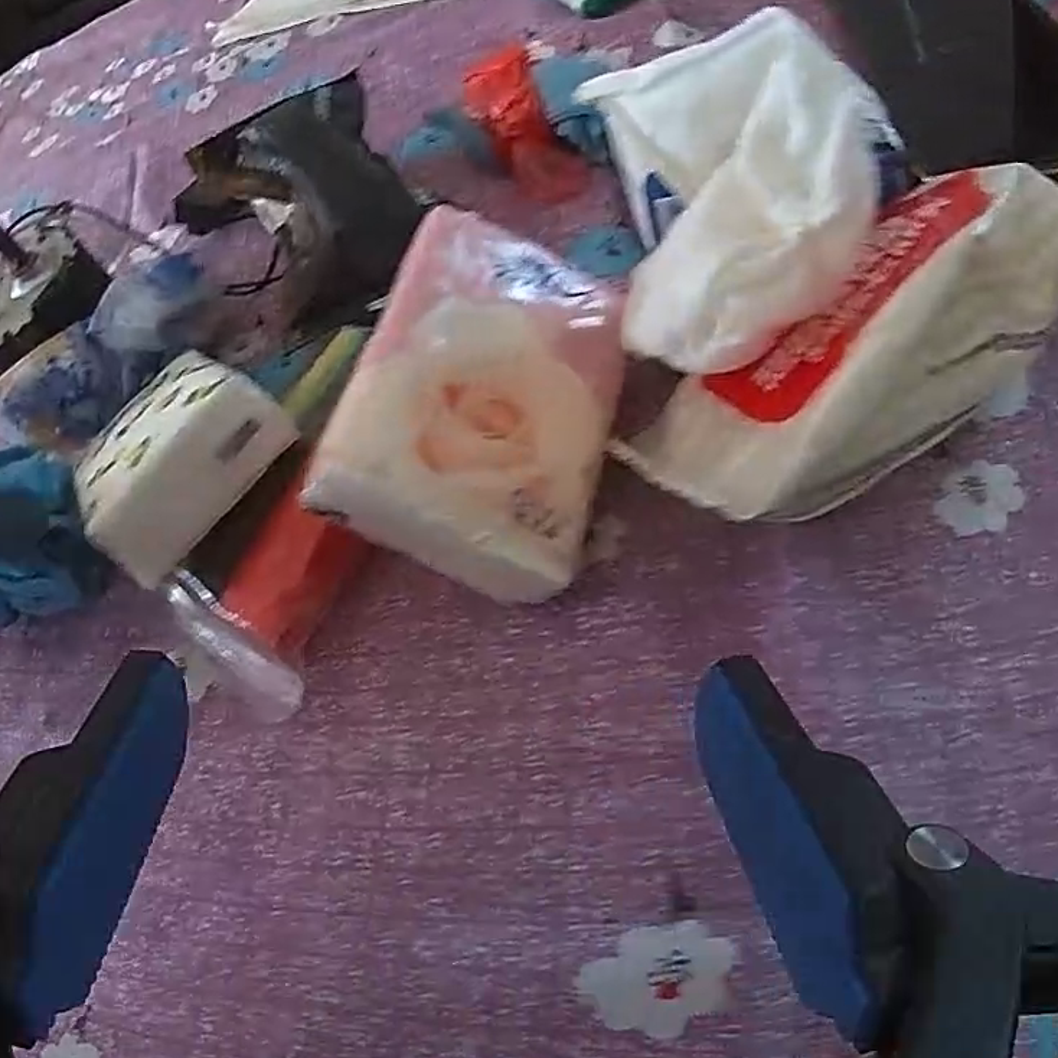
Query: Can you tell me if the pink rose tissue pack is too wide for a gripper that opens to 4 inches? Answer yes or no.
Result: no
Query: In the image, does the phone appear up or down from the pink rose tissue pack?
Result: up
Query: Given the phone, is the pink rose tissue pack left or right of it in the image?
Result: left
